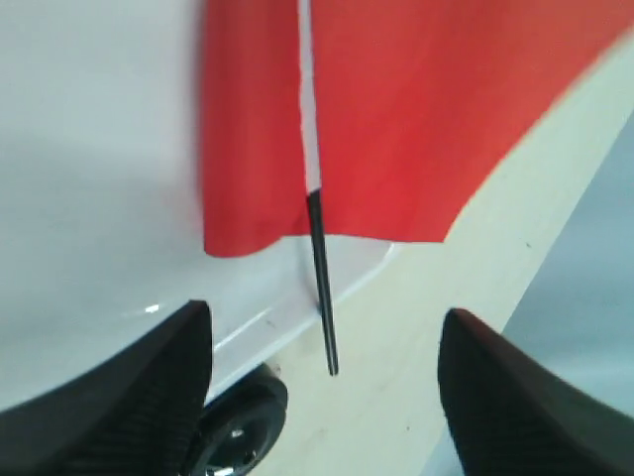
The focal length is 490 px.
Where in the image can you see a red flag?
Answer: (396, 110)
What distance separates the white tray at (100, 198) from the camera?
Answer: 14.9 cm.
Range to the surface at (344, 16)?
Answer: 17.5 cm.
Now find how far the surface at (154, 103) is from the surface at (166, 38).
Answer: 1.9 cm.
